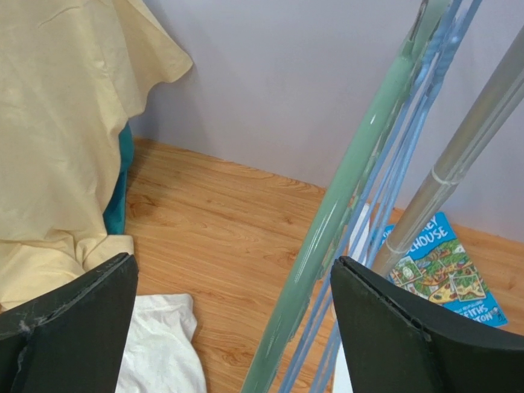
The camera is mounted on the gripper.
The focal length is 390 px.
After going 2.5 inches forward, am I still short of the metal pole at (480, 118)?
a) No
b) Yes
b) Yes
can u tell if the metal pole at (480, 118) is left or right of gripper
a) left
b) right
b) right
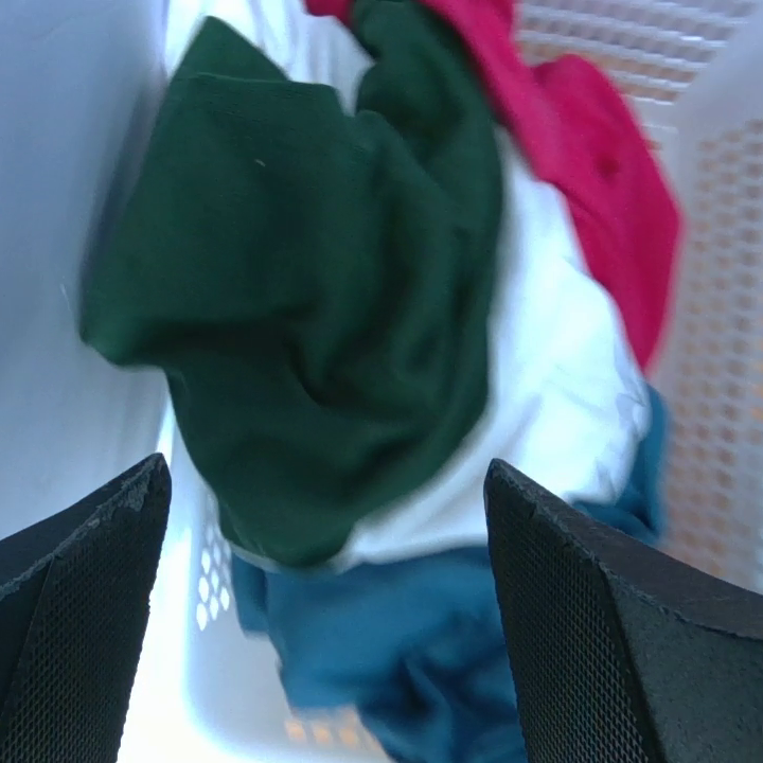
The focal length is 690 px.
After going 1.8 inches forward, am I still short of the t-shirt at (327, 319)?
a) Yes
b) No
a) Yes
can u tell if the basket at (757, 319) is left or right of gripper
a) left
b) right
b) right
